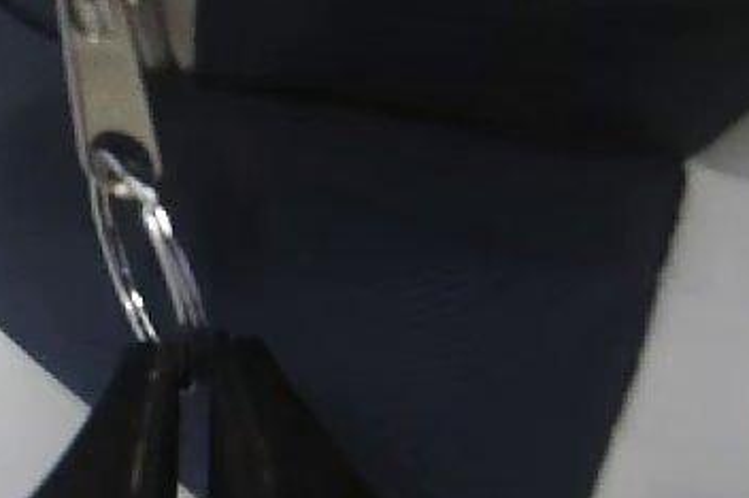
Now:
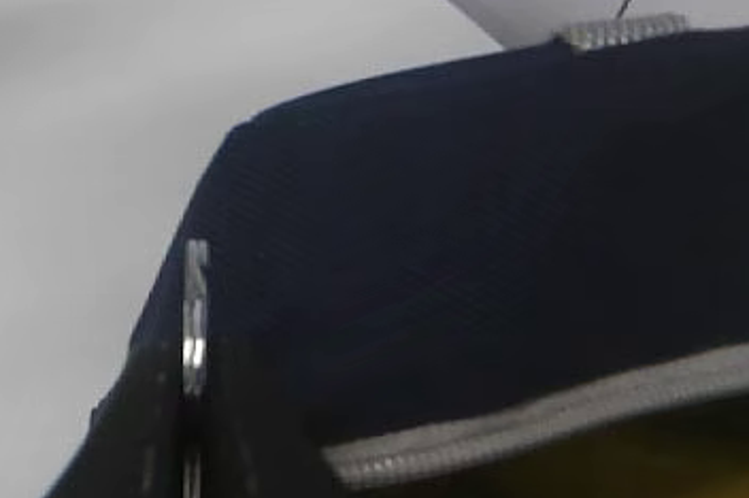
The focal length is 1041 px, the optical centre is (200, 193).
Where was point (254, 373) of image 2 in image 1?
on the gripper
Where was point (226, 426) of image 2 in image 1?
on the gripper
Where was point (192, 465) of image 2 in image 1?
on the gripper
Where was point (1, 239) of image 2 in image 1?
out of view
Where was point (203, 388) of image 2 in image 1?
on the gripper
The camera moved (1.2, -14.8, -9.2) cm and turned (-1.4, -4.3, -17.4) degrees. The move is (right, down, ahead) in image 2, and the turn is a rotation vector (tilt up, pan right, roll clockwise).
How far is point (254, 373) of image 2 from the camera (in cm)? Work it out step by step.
Match in image 1: it moves with the camera, so can't triangulate
Estimated depth ≈ 10.7 cm
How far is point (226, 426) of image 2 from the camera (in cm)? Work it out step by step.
Match in image 1: it moves with the camera, so can't triangulate
Estimated depth ≈ 9.6 cm
